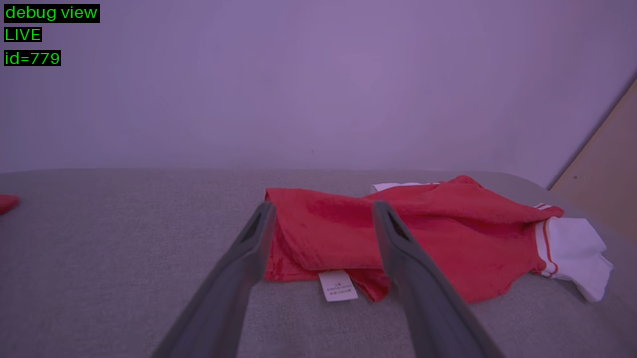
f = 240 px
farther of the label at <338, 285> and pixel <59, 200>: pixel <59, 200>
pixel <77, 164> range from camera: 50.2 cm
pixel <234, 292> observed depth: 6.4 cm
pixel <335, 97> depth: 59.9 cm
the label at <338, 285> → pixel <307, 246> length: 4.0 cm
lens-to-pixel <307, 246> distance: 20.8 cm
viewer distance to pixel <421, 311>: 6.2 cm
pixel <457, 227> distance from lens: 26.5 cm
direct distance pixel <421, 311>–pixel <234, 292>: 4.8 cm
